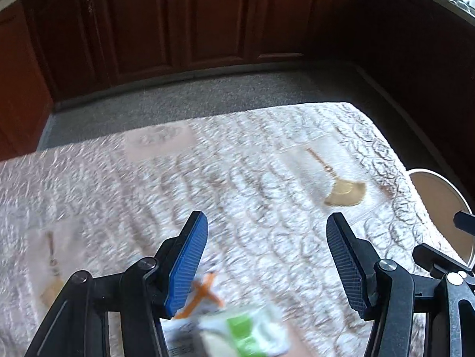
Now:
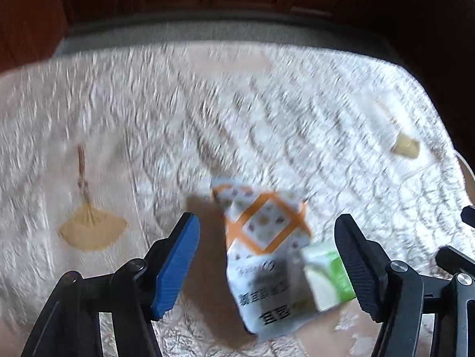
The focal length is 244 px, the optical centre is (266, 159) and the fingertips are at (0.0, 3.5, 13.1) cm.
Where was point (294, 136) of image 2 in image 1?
[214, 209]
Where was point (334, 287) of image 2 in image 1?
[236, 350]
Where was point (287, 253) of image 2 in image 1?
[199, 318]
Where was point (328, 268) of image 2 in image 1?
[229, 333]
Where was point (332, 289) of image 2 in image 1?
[234, 351]
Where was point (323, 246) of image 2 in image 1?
[230, 312]
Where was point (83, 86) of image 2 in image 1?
[47, 181]
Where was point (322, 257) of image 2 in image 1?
[223, 323]
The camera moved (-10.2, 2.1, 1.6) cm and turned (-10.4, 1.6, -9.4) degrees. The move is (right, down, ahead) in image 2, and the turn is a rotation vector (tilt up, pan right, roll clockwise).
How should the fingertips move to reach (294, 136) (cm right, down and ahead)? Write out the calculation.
Same point in image 1: (214, 209)
Lens distortion: small
Corrected for the turn = (214, 209) rotated by (10.4, -1.6, 9.4) degrees = (204, 155)
Disparity in x = 204 - 294 = -90 px
Pixels from centre = 204 - 266 = -62 px
Depth = (focal length * move right - pixels from centre * move ahead) / disparity = (244 * (-10.2) - (-62) * 1.6) / (-90) = (-2488.8 - (-99.2)) / (-90) = -2389.6 / (-90) = 26.6 cm
Right of the camera = (x - centre x) * depth / focal length = (294 - 266) * 26.6 / 244 = 3.1 cm
Down from the camera = (y - centre y) * depth / focal length = (136 - 159) * 26.6 / 244 = -2.5 cm
Offset = (right, down, depth) - fingertips = (3.1, -2.5, 26.6) - (0.0, 3.5, 13.1) = (3.1, -6.0, 13.5) cm
Would closing now pinch that exact spot? no
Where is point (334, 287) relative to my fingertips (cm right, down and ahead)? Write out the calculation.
Same point in image 1: (236, 350)
Lens distortion: too large to triangulate
Depth ≈ 15.8 cm
Right of the camera ≈ 5.1 cm
Down from the camera ≈ 9.5 cm
Offset = (right, down, depth) - fingertips = (5.1, 9.5, 15.8) - (0.0, 3.5, 13.1) = (5.1, 6.0, 2.7) cm
Would closing now pinch that exact spot? no
